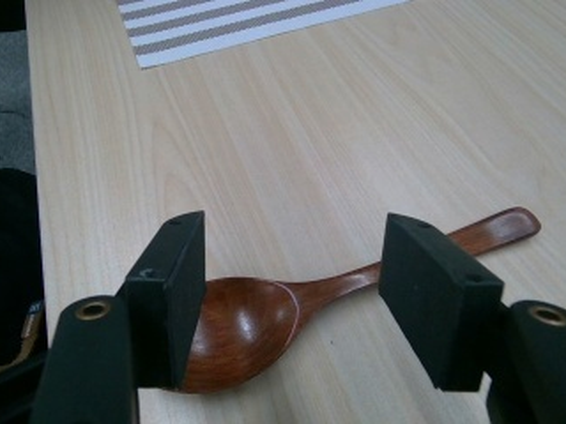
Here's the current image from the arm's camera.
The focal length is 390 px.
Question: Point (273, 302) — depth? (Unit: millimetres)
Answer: 150

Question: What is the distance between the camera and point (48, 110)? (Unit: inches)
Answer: 8.7

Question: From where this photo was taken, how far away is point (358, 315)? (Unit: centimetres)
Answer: 16.1

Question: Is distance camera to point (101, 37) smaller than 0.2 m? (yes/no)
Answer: No.

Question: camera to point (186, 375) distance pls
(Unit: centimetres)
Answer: 13.5

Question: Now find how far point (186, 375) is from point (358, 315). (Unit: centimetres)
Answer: 7.2

